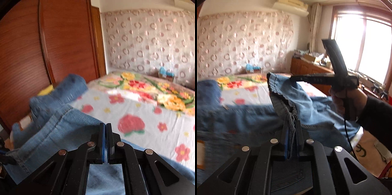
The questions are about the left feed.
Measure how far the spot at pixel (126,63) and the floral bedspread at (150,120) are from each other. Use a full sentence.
The straight-line distance between the spot at pixel (126,63) and the floral bedspread at (150,120) is 184 cm.

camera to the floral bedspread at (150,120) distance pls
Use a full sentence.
As far as I can tell, the floral bedspread at (150,120) is 27 cm from the camera.

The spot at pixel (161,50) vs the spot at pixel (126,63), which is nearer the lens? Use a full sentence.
In this photo, of the spot at pixel (161,50) and the spot at pixel (126,63), the one closer to the camera is the spot at pixel (161,50).

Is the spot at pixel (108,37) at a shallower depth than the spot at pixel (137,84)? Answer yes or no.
No

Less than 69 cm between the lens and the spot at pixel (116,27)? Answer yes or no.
No

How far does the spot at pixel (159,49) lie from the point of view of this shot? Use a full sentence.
In camera coordinates, the spot at pixel (159,49) has a depth of 128 cm.

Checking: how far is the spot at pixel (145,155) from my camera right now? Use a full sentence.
The image puts the spot at pixel (145,155) at a depth of 6 cm.

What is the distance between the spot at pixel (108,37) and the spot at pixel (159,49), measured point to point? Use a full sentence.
The actual distance between the spot at pixel (108,37) and the spot at pixel (159,49) is close to 111 cm.

